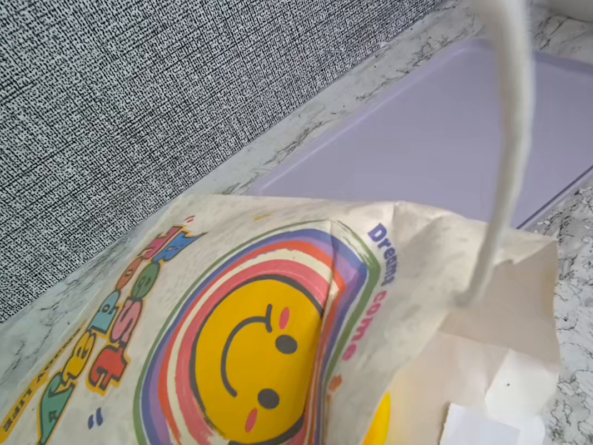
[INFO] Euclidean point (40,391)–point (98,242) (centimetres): 39.9
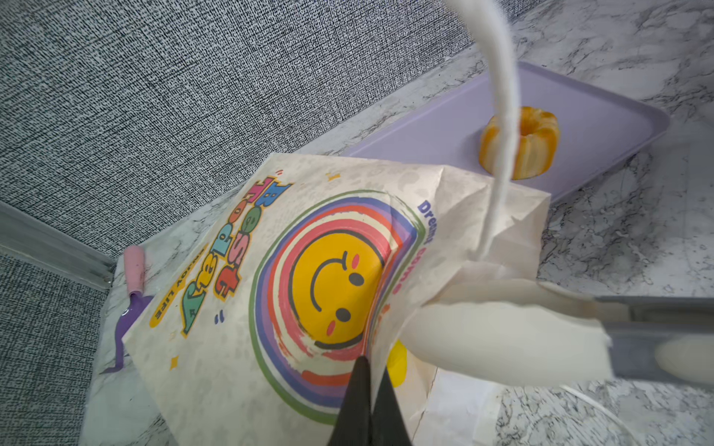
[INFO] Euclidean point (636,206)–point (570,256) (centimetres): 9.4
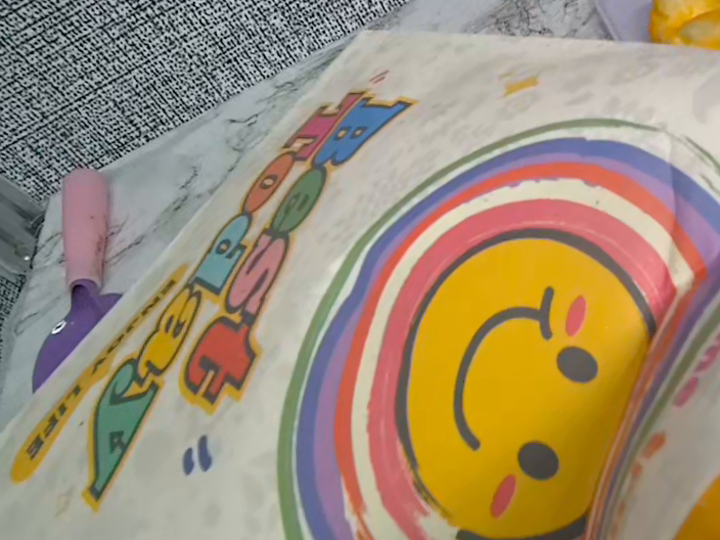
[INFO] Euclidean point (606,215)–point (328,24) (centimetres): 47.2
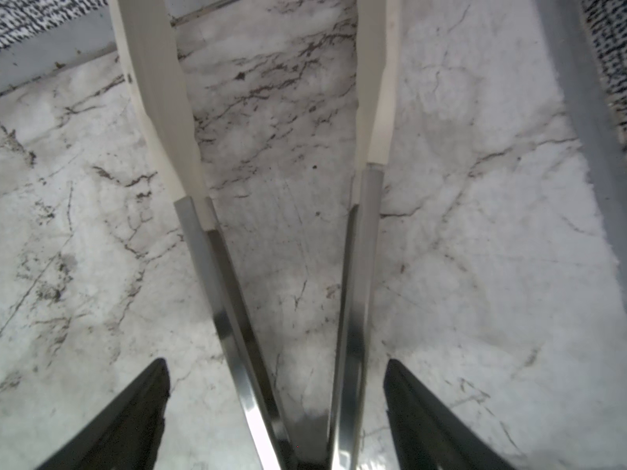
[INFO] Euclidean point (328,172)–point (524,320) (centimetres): 9.3
